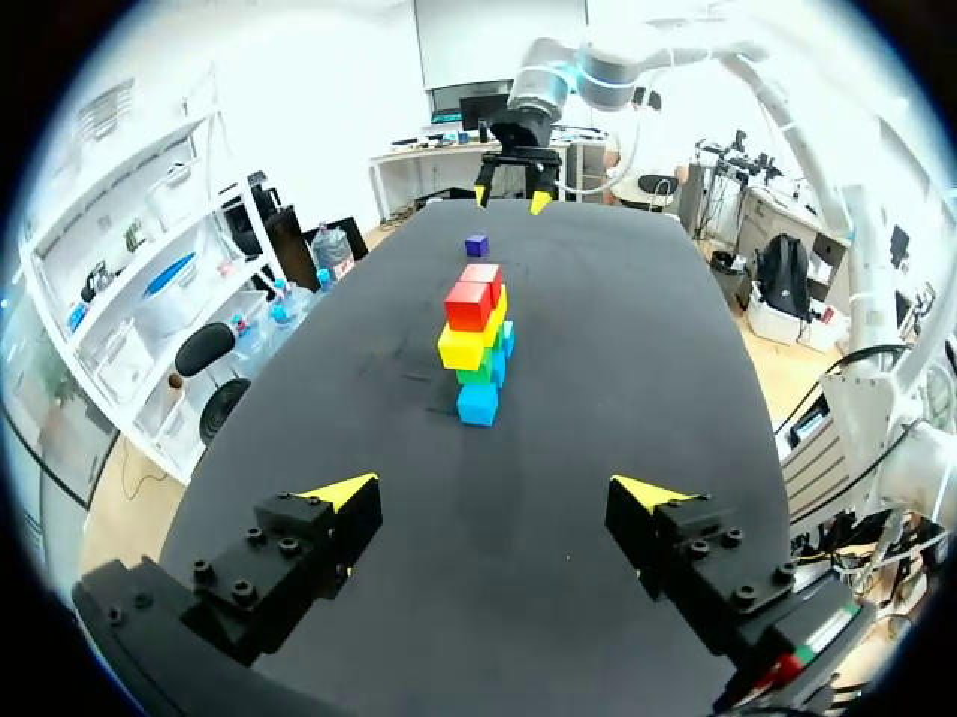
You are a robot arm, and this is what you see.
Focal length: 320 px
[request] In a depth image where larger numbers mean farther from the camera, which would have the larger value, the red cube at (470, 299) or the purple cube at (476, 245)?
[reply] the purple cube
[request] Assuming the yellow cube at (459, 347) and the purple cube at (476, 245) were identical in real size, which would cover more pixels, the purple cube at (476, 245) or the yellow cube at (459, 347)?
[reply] the yellow cube
